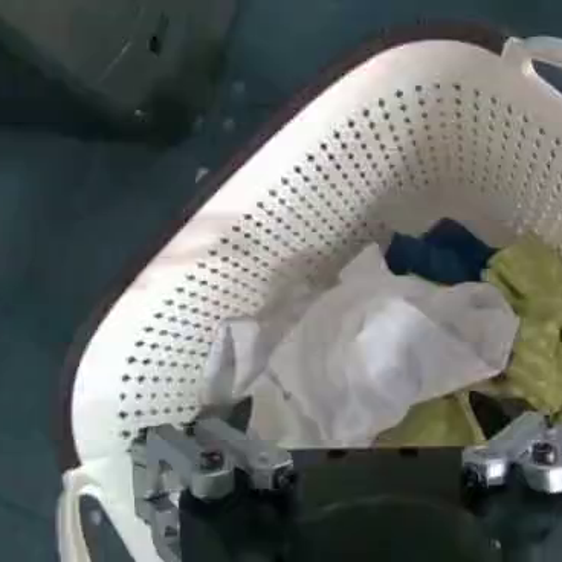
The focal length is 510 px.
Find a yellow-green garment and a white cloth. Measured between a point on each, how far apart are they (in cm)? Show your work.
Yellow-green garment: pixel (544, 377), depth ≈ 37.2 cm
White cloth: pixel (350, 353), depth ≈ 37.4 cm
Gap in the image plane ≈ 14.4 cm
Depth gap = 37.4 - 37.2 = 0.2 cm
Straight-line distance = √(gap in the image plane² + depth gap²) = √(14.4² + 0.2²) = 14.4 cm
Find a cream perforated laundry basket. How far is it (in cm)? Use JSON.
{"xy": [439, 133], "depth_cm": 41.0}
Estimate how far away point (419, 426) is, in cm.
37.0
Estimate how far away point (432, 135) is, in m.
0.413
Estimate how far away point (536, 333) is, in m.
0.360
